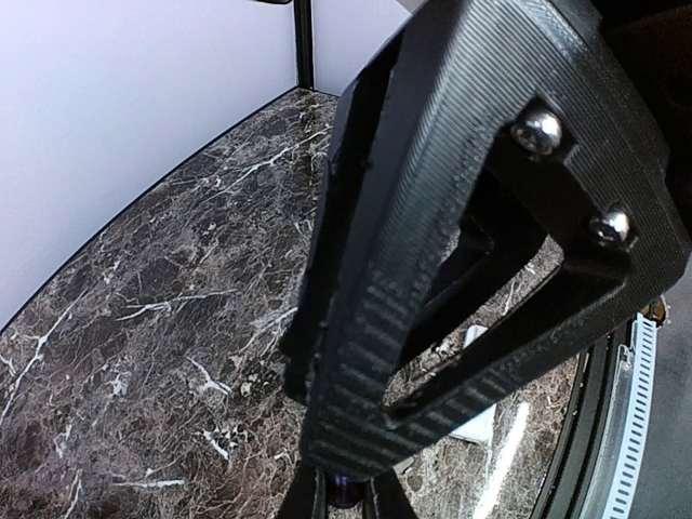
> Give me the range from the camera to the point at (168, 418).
about 0.350m
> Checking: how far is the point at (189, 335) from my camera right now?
about 0.415m
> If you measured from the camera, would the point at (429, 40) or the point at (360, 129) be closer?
the point at (429, 40)
